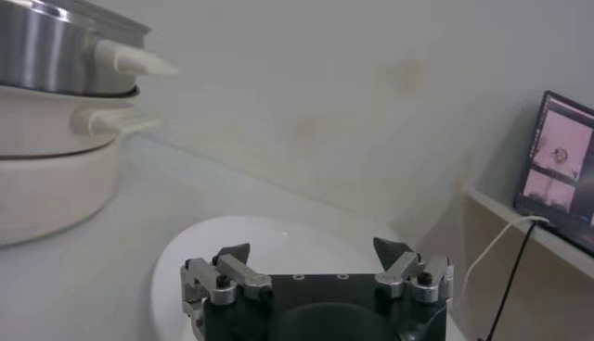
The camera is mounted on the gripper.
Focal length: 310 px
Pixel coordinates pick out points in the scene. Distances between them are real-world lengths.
The direct distance between point (354, 31) and point (177, 64) works out to 36.9 centimeters.
Point (177, 64) lies at roughly 62.8 centimeters from the camera.
In the depth comparison of point (354, 31) and point (215, 215), the closer one is point (215, 215).
The actual distance between point (161, 132) and point (215, 215) is close to 30.2 centimeters.
In this image, the depth of point (161, 132) is roughly 65.6 centimeters.
In this image, the depth of point (25, 213) is roughly 25.7 centimeters.
Between point (158, 139) and point (103, 323), the one more in the foreground is point (103, 323).
